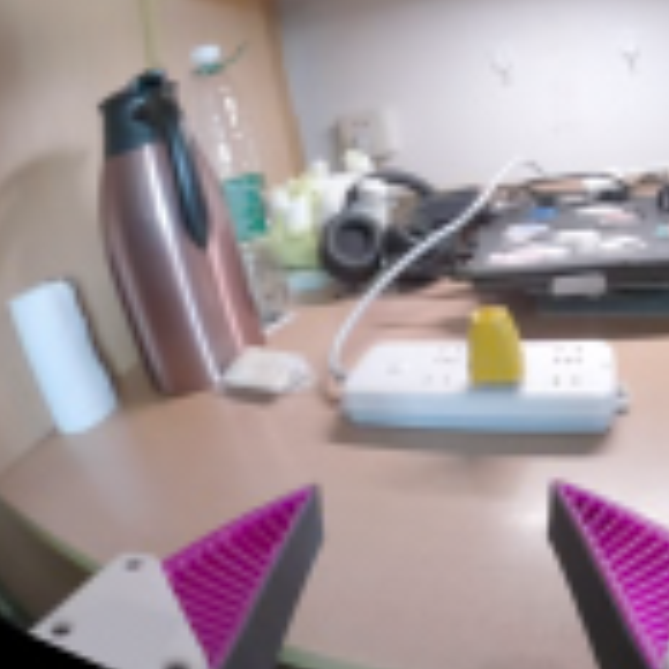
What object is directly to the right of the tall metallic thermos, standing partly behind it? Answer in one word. Bottle
Please compare the surface at (516, 521) and the red-brown thermos at (158, 222) and say which is nearer to the camera. The surface at (516, 521).
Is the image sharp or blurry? Blurry
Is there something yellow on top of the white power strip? Yes, a yellow object is on top of the white power strip.
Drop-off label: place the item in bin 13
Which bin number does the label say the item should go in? Bin 13
